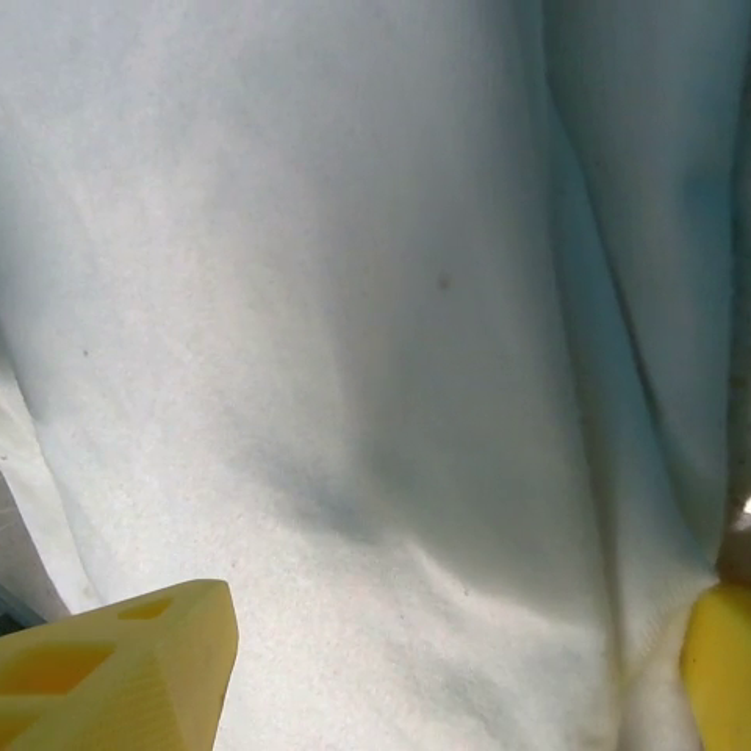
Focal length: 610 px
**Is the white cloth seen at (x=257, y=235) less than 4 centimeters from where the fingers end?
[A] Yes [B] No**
B

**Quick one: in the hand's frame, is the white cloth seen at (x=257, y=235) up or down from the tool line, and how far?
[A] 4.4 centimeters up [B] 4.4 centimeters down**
A

